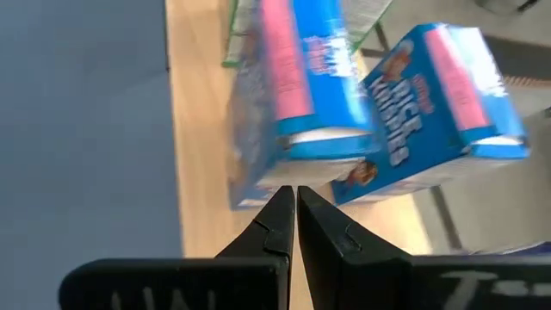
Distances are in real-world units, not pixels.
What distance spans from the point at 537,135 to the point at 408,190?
251.6 cm

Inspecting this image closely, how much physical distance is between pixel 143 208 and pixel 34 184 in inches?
4.45

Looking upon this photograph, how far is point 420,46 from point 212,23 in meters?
0.189

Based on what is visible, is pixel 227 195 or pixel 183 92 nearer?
pixel 227 195

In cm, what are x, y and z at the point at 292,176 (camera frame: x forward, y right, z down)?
(11.5, 0.8, 0.9)

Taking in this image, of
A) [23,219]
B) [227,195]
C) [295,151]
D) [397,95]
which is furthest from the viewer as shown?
[23,219]

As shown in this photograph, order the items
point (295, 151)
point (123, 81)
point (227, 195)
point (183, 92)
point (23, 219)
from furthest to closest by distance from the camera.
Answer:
point (123, 81), point (23, 219), point (183, 92), point (227, 195), point (295, 151)

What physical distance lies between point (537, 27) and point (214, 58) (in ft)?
11.744

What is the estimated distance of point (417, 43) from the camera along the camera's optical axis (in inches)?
5.72

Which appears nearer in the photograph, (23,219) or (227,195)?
(227,195)

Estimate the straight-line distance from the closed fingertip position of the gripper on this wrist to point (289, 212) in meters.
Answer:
0.028

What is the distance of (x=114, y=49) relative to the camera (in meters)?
0.384

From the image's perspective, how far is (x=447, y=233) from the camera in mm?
1440

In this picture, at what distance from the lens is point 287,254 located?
0.060 metres

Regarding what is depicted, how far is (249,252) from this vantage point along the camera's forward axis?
0.060m

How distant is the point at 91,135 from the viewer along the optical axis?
0.332 metres

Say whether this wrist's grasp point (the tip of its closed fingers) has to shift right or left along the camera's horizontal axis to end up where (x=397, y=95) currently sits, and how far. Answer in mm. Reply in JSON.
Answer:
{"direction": "right", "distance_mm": 60}

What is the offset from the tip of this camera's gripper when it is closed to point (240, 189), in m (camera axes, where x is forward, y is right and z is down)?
(0.057, -0.030, 0.003)

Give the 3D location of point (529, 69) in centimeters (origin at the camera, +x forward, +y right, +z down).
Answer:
(225.0, 207.5, -68.5)

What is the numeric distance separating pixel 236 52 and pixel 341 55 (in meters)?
0.139

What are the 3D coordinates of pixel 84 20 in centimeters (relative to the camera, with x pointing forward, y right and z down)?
(38.9, -26.4, -18.7)

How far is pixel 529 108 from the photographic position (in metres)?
2.057

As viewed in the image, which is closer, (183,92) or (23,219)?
(183,92)

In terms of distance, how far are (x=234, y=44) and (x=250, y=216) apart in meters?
0.132

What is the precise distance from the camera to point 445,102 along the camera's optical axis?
130 millimetres

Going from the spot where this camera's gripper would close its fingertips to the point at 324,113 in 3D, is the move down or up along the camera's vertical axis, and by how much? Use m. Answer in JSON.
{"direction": "up", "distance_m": 0.032}

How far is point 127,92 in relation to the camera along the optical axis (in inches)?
14.41
